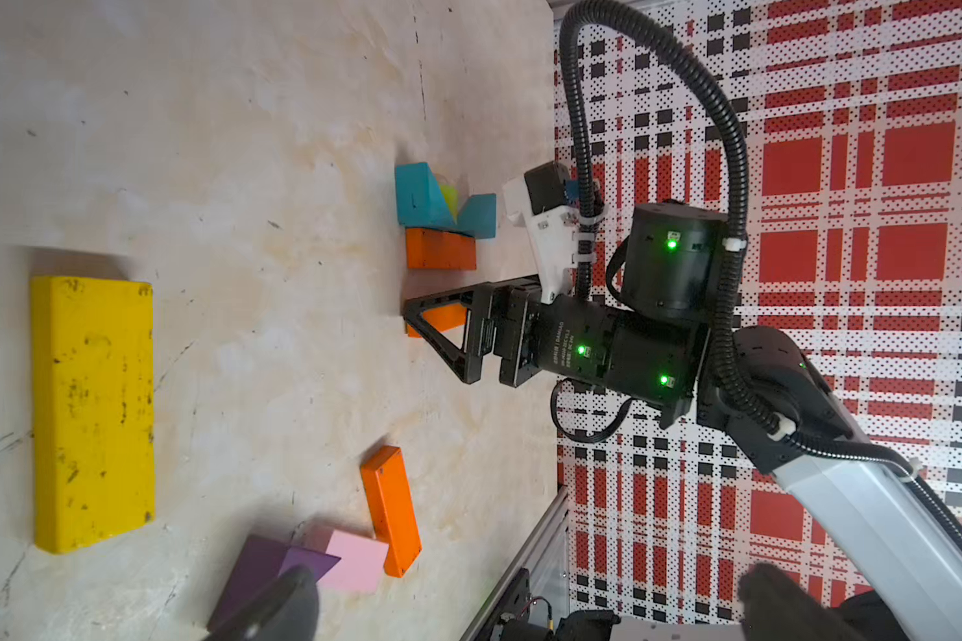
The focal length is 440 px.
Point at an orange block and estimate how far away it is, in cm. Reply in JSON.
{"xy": [385, 481], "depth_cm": 30.0}
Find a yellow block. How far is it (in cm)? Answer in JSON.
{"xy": [91, 316], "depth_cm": 15.3}
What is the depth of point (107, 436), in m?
0.16
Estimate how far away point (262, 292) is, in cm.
22.7
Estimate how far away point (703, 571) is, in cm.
69.6
